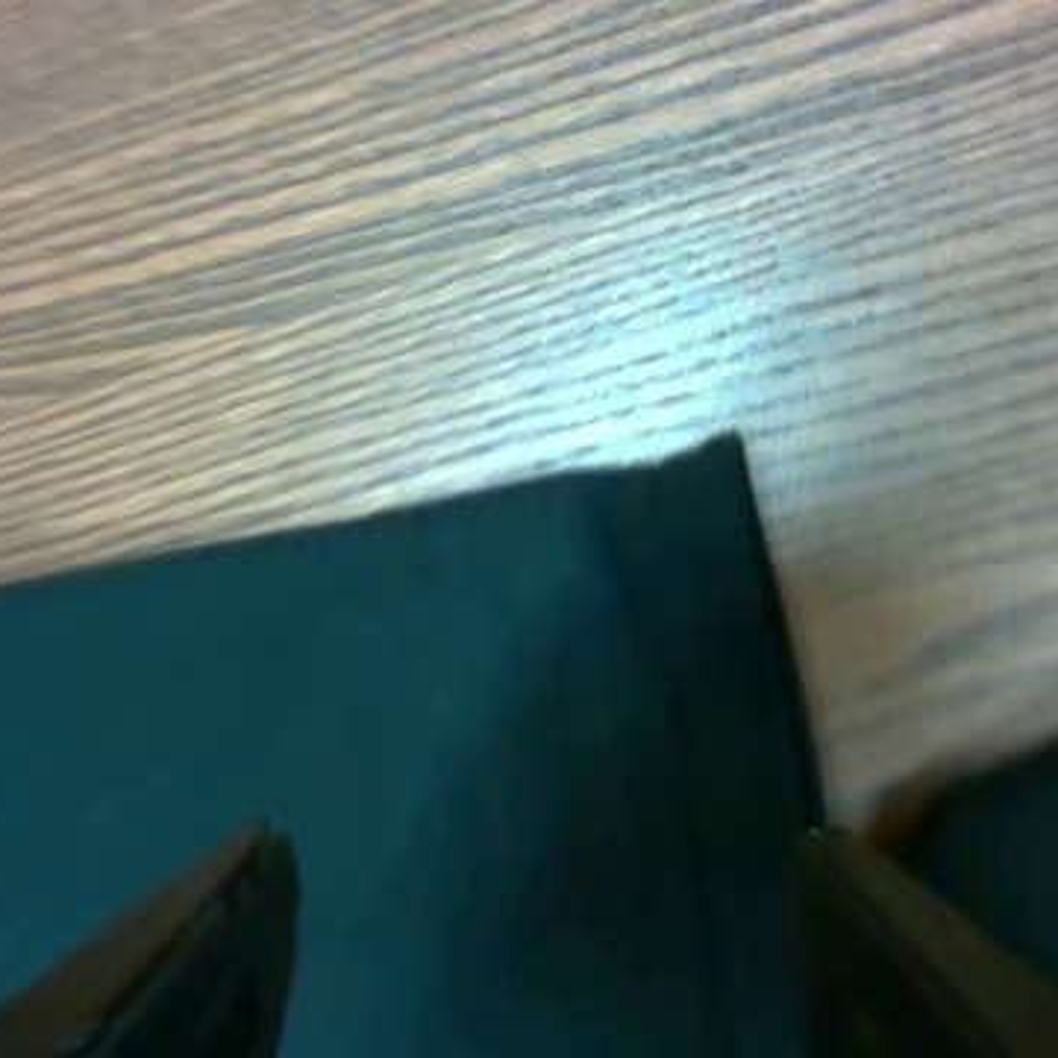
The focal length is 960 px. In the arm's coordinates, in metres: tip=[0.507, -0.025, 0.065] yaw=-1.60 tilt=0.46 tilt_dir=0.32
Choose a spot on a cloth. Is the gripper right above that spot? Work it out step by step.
Cloth: pixel (465, 686)
Going straight down, the gripper lands at: (605, 734)
Offset right in the image ~ -0.024 m
Offset up in the image ~ 0.007 m
Image right, in the arm's axes = (cos(yaw), sin(yaw)) = (cos(-1.60), sin(-1.60)) = (-0.029, -1.000)
Image up, in the arm's axes = (-sin(yaw), cos(yaw)) = (1.000, -0.029)
Move = offset right * image right + offset up * image up = -0.024 * (-0.029, -1.000) + 0.007 * (1.000, -0.029) = (0.008, 0.024) m
Target = tip + move = (0.507, -0.025) + (0.008, 0.024) = (0.515, -0.001) m
Length of the move = sqrt(0.008**2 + 0.024**2) = 0.025 m
Lined up (within 0.02 m)? 0.025 >= 0.02, so no
